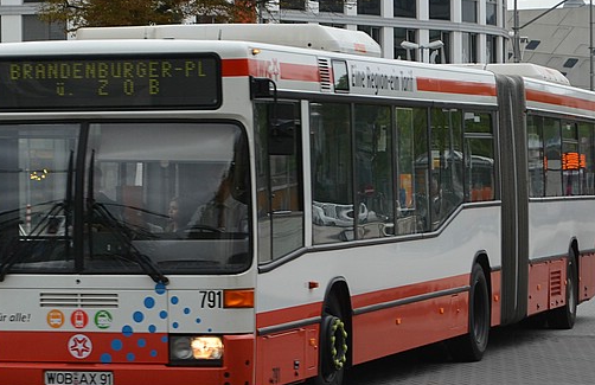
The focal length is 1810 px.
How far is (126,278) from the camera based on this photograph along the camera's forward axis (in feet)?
39.3

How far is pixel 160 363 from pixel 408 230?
13.4ft

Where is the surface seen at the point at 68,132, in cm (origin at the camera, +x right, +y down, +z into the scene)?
(-155, -41, 1222)

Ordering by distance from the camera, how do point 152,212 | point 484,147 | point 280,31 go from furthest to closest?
point 484,147, point 280,31, point 152,212

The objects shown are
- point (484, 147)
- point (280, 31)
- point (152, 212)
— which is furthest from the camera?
point (484, 147)

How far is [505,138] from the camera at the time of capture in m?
18.8

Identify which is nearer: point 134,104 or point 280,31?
point 134,104

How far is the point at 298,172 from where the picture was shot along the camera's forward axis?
13018mm

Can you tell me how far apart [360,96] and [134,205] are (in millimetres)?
3069

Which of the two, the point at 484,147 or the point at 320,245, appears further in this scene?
the point at 484,147

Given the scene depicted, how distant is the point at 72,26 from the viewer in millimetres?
27357

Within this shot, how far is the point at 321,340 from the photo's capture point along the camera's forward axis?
13429 millimetres

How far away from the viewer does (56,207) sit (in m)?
12.1

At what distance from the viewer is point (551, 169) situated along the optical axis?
20501 mm

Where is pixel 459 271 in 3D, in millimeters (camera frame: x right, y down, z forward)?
(1492, 733, 16896)

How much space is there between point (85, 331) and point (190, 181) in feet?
3.99

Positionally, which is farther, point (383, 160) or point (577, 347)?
point (577, 347)

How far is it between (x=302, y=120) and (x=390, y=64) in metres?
2.29

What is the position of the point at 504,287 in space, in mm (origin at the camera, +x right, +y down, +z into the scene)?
(2086, 957, 18504)

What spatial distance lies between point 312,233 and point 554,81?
8987mm

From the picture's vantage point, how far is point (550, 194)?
20.3m

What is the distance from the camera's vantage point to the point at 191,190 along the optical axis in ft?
39.5

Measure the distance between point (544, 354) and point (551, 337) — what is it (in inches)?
84.1
